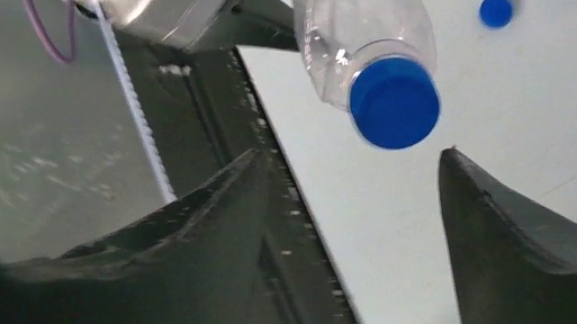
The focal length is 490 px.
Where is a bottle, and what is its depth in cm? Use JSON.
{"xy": [361, 18], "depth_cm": 18.5}
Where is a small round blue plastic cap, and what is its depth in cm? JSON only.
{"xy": [497, 8], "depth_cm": 44.6}
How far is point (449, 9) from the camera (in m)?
0.47
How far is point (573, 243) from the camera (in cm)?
7.5
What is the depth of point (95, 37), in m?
0.54
